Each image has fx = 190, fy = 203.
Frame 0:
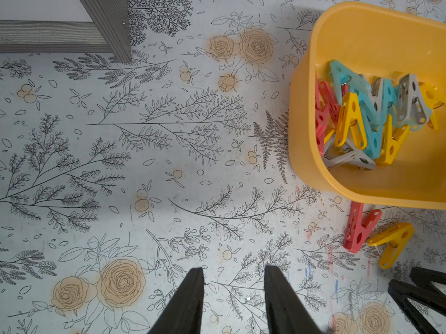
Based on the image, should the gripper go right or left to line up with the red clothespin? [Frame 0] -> Right.
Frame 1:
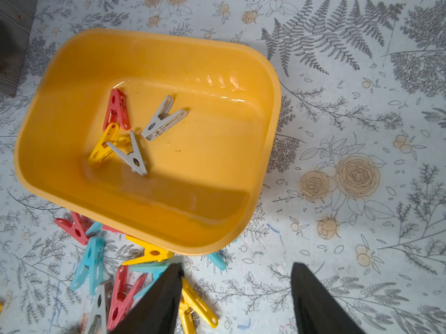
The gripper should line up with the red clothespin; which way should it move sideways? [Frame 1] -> Left.
